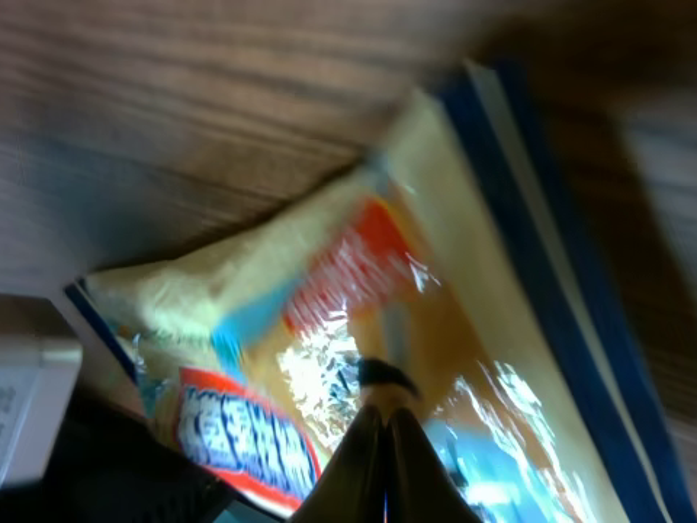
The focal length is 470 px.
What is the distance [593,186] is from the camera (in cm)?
8.6

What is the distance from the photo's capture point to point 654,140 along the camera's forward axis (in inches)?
2.96

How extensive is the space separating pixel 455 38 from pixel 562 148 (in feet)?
0.091

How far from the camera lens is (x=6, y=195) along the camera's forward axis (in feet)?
0.688

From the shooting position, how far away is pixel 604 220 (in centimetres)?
8.9

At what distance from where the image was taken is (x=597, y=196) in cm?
8.7

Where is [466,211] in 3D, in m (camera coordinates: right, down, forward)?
(0.025, -0.010, 0.096)

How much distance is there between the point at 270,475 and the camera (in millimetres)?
160

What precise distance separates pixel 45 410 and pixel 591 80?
0.155 metres

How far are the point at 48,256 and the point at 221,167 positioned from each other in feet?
0.503

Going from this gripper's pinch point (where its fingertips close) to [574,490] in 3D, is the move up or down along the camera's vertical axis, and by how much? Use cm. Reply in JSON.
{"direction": "down", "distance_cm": 2.4}

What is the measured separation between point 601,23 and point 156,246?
0.160 metres

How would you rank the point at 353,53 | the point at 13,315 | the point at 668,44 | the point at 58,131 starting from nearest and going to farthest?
the point at 668,44
the point at 353,53
the point at 13,315
the point at 58,131

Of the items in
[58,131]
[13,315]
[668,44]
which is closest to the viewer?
[668,44]

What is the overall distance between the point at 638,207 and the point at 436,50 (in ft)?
0.156

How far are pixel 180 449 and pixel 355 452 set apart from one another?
0.134m

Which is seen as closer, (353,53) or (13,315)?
(353,53)

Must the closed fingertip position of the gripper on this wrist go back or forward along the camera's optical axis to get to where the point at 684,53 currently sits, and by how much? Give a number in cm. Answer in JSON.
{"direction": "back", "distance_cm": 2.9}

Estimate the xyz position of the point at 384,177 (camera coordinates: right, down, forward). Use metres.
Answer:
(0.008, -0.018, 0.103)

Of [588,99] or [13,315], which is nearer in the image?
[588,99]

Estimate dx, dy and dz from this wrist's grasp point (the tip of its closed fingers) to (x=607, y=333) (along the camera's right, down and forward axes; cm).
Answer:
(5.1, -1.8, 0.6)

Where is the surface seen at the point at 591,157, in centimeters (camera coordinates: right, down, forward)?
(4.4, -1.9, 8.2)

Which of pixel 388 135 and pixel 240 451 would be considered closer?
pixel 388 135

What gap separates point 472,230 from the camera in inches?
3.85

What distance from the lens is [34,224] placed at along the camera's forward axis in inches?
8.60

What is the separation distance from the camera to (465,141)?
9.0 cm

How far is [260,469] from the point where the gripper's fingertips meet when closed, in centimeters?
8.4
